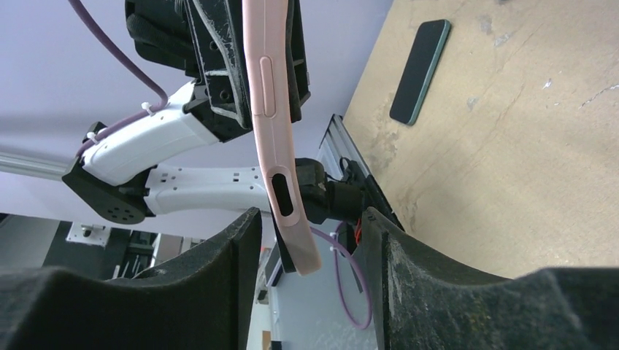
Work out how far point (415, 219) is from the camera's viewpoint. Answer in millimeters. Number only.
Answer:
411
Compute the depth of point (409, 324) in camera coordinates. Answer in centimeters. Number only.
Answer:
7.4
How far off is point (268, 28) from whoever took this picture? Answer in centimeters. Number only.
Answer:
8.8
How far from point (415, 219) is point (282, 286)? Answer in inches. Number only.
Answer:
22.1
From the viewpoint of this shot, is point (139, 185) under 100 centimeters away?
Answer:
yes
